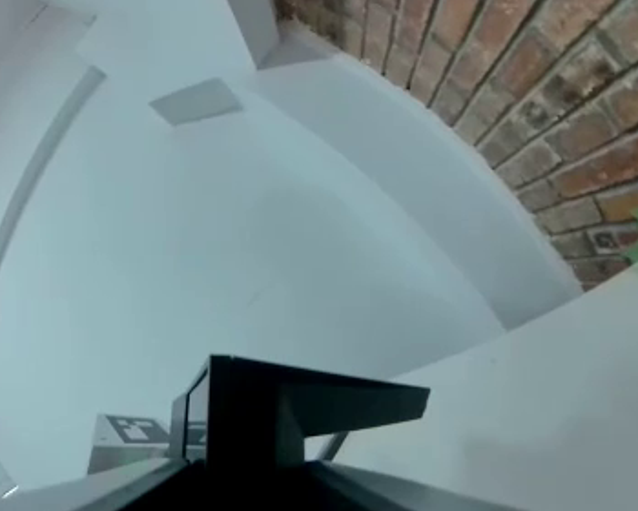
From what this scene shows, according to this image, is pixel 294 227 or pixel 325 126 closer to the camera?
pixel 325 126

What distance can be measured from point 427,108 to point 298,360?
66.3 cm

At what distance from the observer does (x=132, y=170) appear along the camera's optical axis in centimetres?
76.7

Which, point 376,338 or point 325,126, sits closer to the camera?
point 325,126

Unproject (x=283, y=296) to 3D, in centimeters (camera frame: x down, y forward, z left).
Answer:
(10.6, 71.6, 9.1)

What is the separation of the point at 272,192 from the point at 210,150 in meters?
0.233

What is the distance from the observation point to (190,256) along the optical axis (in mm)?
731

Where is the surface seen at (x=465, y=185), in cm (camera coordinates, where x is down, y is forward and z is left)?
(-15.3, 58.8, -30.8)

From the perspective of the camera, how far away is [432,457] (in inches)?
9.27

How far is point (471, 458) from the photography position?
20.3 centimetres

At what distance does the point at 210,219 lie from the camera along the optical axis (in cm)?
74.6

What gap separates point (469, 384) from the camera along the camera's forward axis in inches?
11.64

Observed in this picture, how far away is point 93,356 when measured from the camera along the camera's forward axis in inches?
28.12

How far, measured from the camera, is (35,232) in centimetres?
76.4

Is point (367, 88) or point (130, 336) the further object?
point (130, 336)

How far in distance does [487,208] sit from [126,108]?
109.6cm

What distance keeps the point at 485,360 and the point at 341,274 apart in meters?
0.438

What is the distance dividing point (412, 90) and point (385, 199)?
0.239m

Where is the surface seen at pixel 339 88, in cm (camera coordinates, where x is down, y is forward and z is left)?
(-37.3, 61.4, -6.0)

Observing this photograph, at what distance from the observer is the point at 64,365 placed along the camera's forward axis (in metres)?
0.712

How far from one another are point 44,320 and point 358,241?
120.7 centimetres
